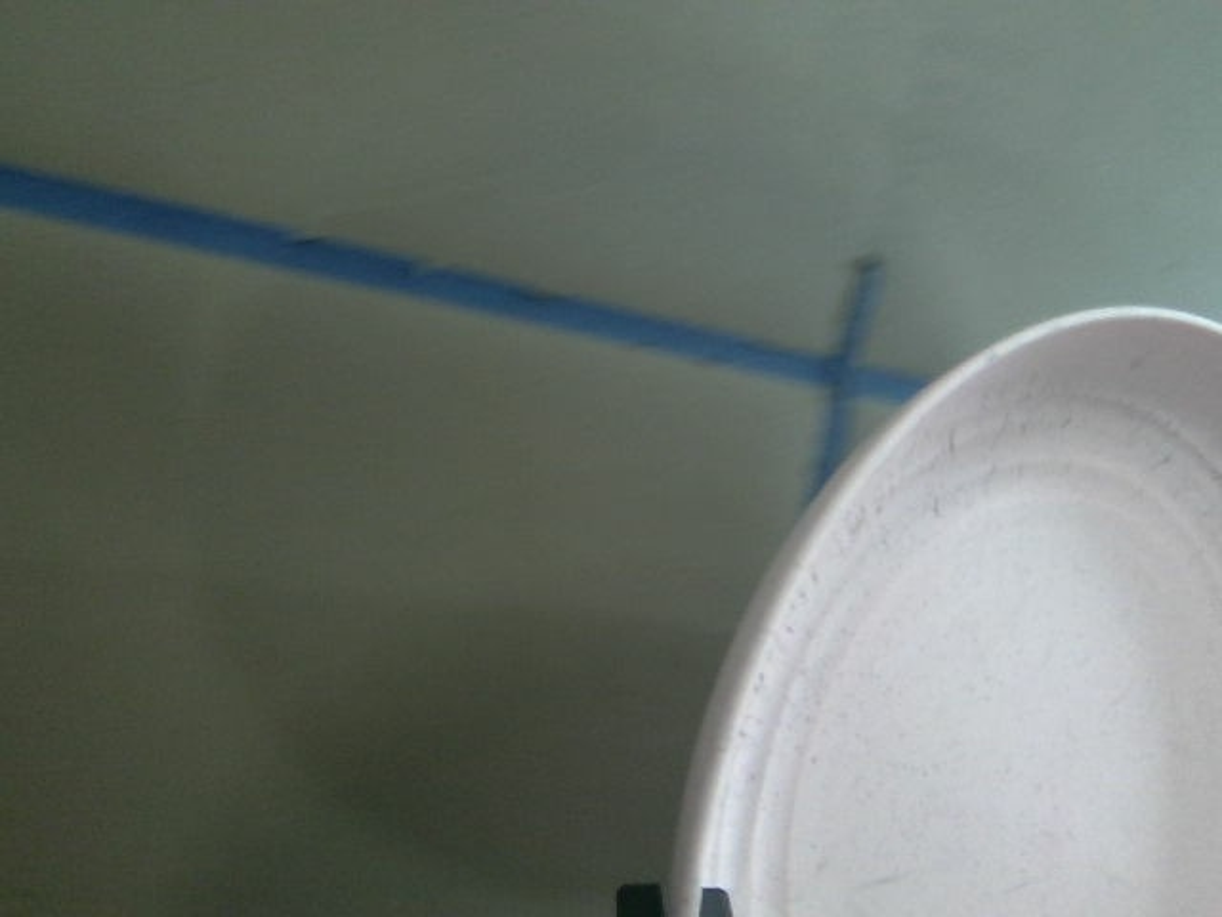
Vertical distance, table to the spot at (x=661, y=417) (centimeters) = 0
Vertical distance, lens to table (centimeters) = 24
